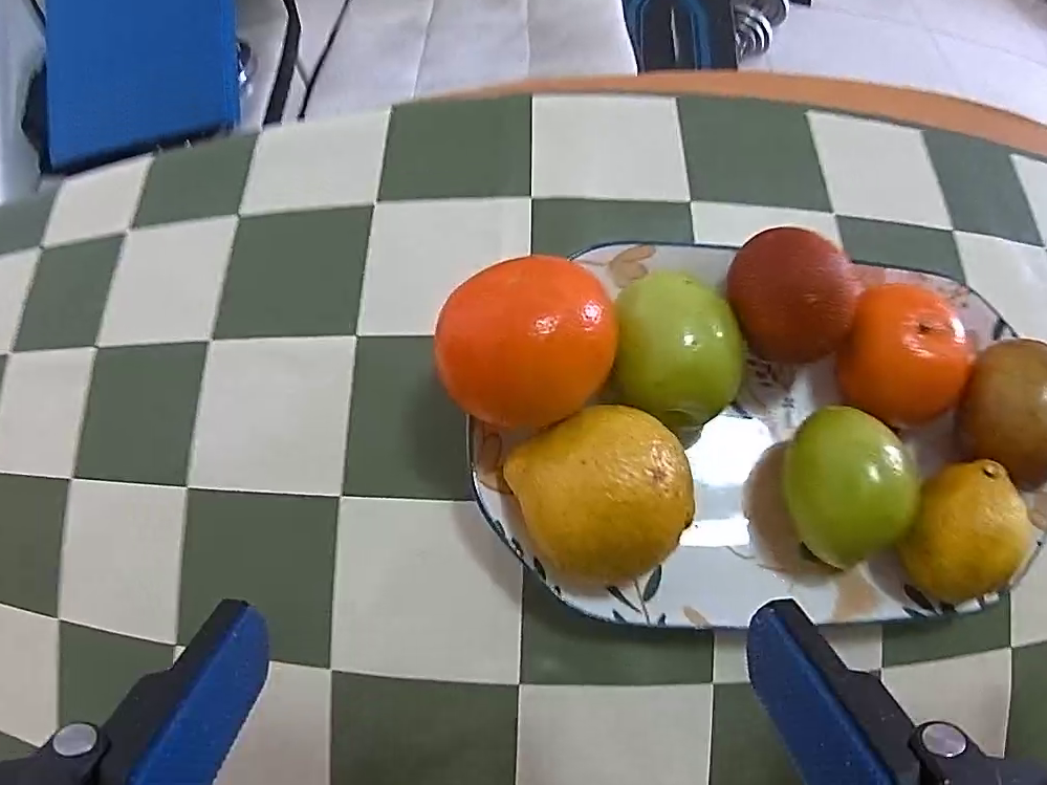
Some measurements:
How much is the width of the yellow fruit at x=602, y=489 (centimetres)? Approximately 5.8cm.
Across, is the orange at x=526, y=339 bigger than 2.5cm? Yes or no? Yes.
Depth comparison between the floral plate and the yellow fruit at x=602, y=489: which is farther? The floral plate.
distance camera the orange at x=526, y=339
[centimetres] Approximately 20.6cm.
